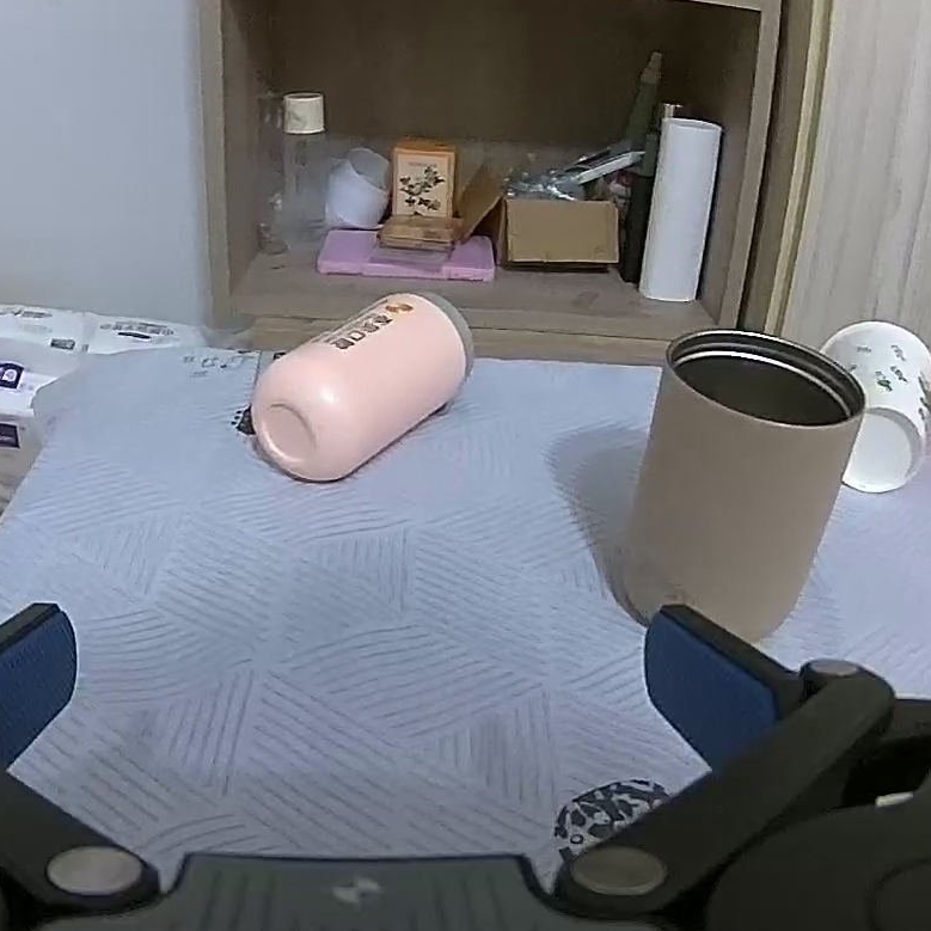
Would the pink tumbler at (349, 392) go between two walls 100 mm apart? True or false?
true

Can you tell me which is farther away, the pink tumbler at (349, 392) or the beige metal tumbler at (728, 418)?
pink tumbler

